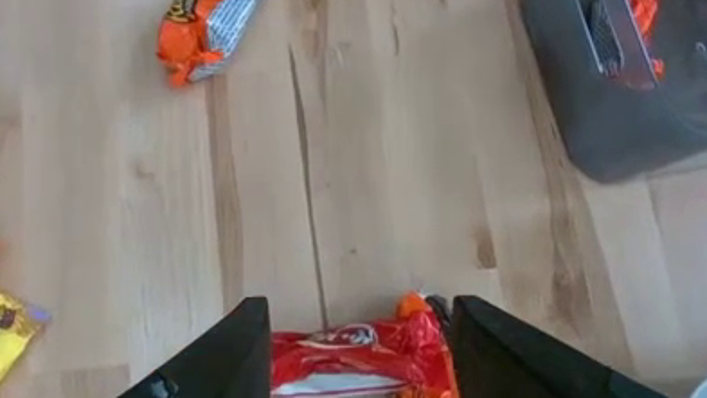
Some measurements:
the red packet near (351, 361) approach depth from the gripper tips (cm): 11.2
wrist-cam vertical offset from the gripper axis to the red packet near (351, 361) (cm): 8.1 down
